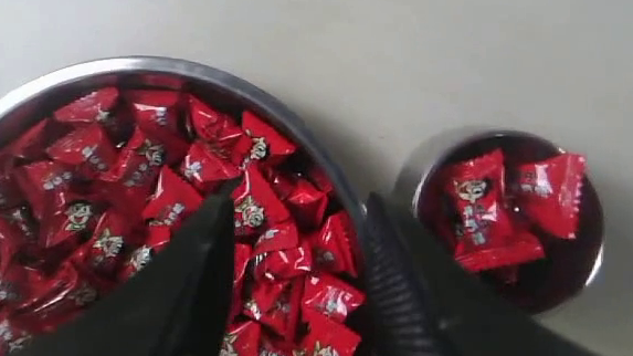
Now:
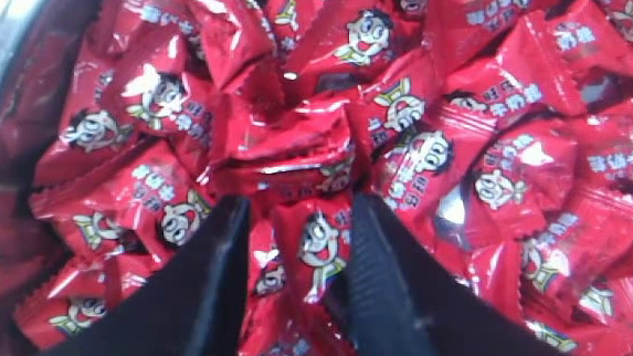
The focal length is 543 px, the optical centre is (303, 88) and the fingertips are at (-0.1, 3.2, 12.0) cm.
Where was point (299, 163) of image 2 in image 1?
[55, 298]
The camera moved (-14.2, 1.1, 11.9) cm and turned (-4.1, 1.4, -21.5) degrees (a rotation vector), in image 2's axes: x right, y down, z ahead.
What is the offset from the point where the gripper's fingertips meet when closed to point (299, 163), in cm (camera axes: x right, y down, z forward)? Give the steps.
In image 1: (55, 298)
Lens distortion: small
With the camera's turn undone = (55, 298) rotated by (4.1, -1.4, 21.5) degrees = (-9, 152)
Disparity in x = -9 - 299 = -308 px
Pixels from centre = -9 - 303 = -312 px
Depth = (focal length * move right - pixels from centre * move ahead) / disparity = (543 * (-14.2) - (-312) * 11.9) / (-308) = (-7710.6 - (-3712.8)) / (-308) = -3997.8 / (-308) = 13.0 cm
Right of the camera = (x - centre x) * depth / focal length = (299 - 303) * 13.0 / 543 = -0.1 cm
Down from the camera = (y - centre y) * depth / focal length = (163 - 88) * 13.0 / 543 = 1.8 cm
From the fingertips = (right, down, depth) - fingertips = (-0.1, 1.8, 13.0) - (-0.1, 3.2, 12.0) = (0.0, -1.4, 1.0) cm
If I closed now, would that point be between the fingertips? maybe
